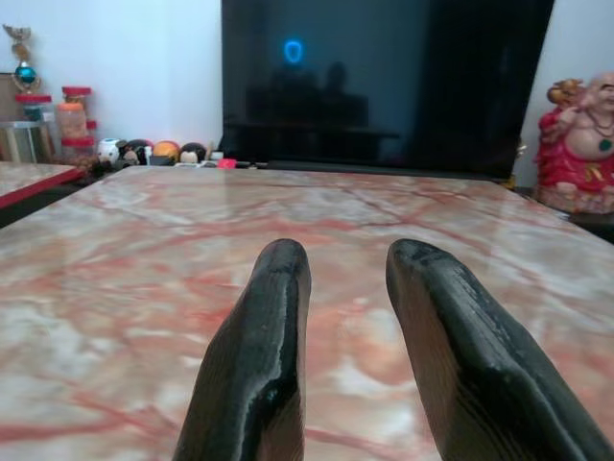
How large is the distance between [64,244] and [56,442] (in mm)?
312

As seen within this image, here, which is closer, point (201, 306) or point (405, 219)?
point (201, 306)

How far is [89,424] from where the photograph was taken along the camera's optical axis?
0.778ft

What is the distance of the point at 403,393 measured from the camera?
26.9cm

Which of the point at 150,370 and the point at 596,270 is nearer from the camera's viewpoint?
the point at 150,370

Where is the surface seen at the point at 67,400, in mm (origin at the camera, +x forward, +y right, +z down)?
(253, -156, 117)

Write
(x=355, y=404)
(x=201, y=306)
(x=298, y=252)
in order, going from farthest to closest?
(x=201, y=306) → (x=355, y=404) → (x=298, y=252)

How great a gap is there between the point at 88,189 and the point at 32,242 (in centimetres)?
26.0

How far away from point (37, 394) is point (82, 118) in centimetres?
134.0

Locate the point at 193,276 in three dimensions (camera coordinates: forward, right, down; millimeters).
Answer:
(414, -119, 57)

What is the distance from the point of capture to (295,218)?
0.596 m

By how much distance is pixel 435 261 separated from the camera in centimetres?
7.9

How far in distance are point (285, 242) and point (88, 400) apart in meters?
0.236

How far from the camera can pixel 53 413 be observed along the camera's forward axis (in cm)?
24.3

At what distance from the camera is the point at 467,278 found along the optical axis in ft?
0.240

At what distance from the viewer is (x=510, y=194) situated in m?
0.824

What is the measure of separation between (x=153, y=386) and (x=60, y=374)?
70 mm

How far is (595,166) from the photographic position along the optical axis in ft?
4.134

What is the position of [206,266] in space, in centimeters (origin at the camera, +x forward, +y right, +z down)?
(43.4, -10.9, 4.9)

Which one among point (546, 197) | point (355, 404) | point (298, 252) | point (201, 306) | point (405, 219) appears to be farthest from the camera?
point (546, 197)

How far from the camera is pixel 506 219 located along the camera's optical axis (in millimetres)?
645

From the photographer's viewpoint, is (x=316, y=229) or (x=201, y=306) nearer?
(x=201, y=306)

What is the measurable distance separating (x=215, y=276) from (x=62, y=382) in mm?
174
